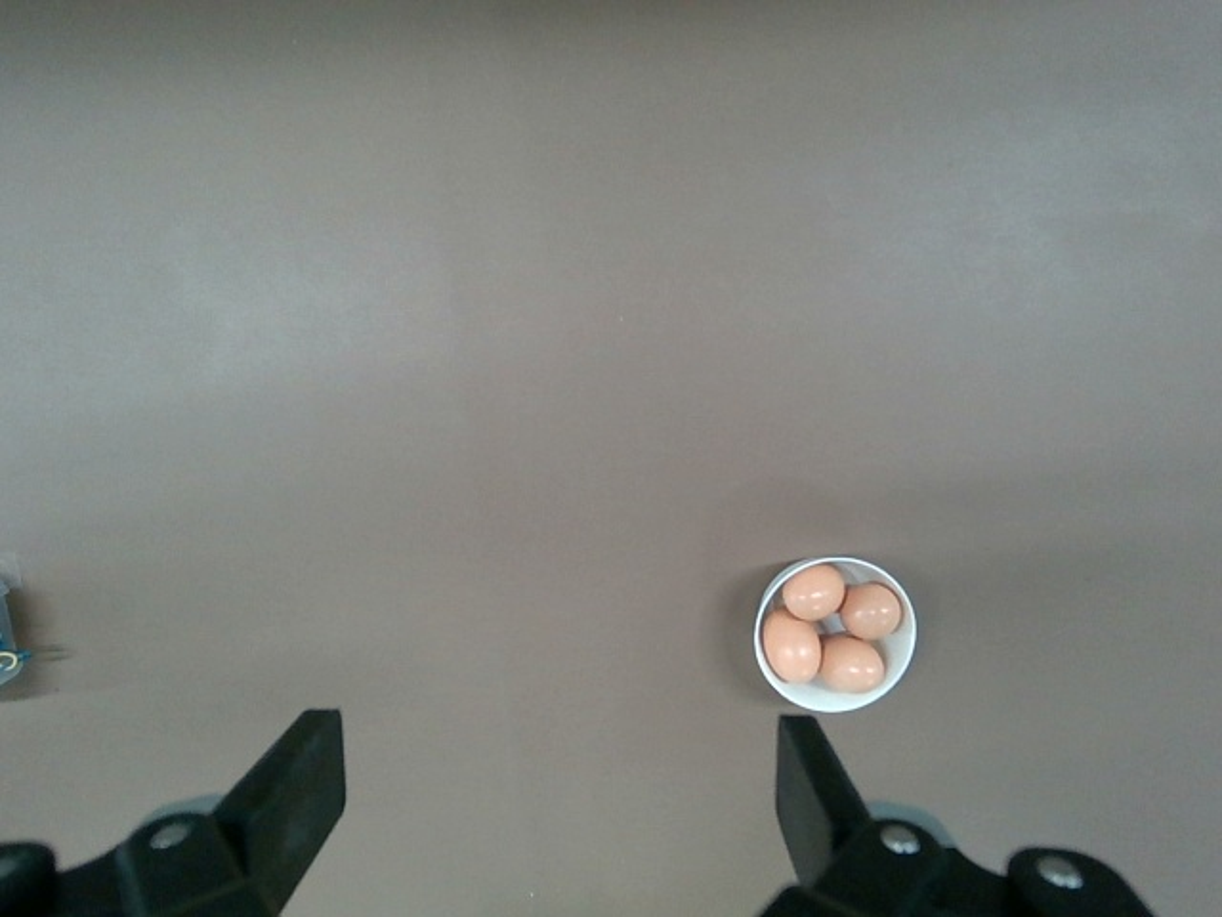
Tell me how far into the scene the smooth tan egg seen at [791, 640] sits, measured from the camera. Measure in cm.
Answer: 54.1 centimeters.
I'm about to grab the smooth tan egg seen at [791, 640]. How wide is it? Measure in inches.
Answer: 1.7 inches.
